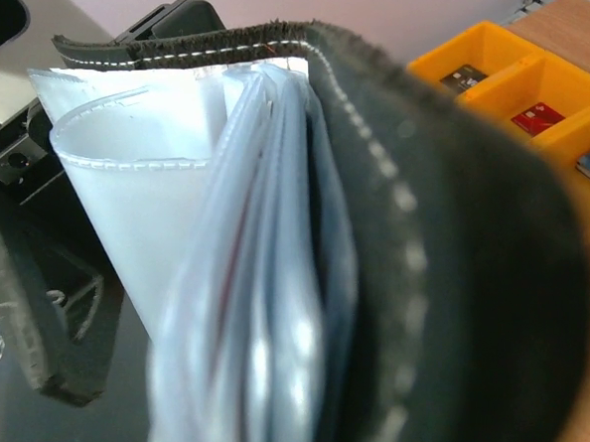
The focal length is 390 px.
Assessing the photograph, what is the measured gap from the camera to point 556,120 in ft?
1.836

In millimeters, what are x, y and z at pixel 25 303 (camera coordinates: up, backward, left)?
(-20, -93, 66)

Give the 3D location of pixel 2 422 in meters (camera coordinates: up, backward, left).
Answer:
(-0.322, -0.609, 0.467)

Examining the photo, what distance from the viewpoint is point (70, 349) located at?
0.296 feet

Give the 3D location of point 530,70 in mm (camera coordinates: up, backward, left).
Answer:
(209, -541, -327)

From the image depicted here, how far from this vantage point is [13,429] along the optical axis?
1.954ft

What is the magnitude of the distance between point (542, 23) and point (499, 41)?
15.1 cm

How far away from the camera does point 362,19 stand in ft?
2.203

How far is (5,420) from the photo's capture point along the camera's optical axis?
610 mm

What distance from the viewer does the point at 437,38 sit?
0.754m

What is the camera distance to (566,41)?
633 mm

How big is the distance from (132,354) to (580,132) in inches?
26.83

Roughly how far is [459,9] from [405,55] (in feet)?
0.395

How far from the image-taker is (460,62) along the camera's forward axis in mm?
641

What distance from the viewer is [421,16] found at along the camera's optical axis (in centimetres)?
70.7

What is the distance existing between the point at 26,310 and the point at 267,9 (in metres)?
0.623
